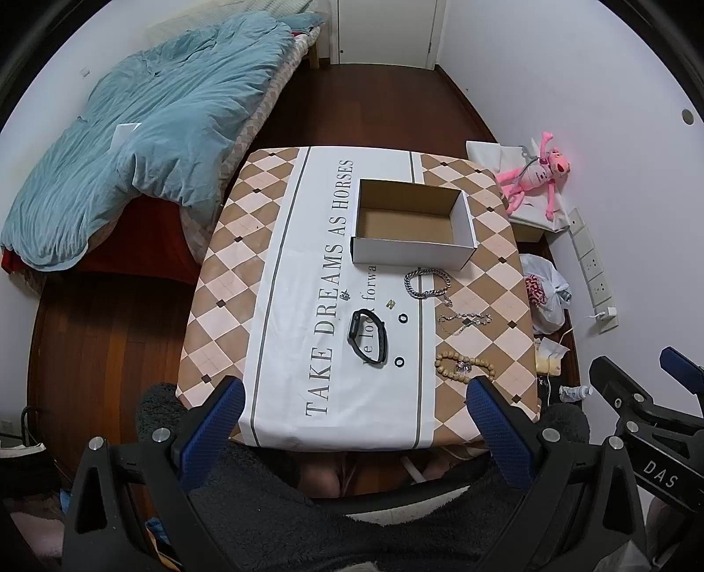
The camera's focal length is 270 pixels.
please estimate depth for the spot at x=285, y=287
Answer in cm. Roughly is fine. Reply in plain English.
I'd say 40cm.
What's the z-distance of the spot at x=220, y=364 from the camera in cm? Roughly is fine. Reply in plain English.
Estimated at 35cm.
Which is at less depth: the spot at x=191, y=373 or the spot at x=518, y=152? Reply in plain English.
The spot at x=191, y=373 is closest.
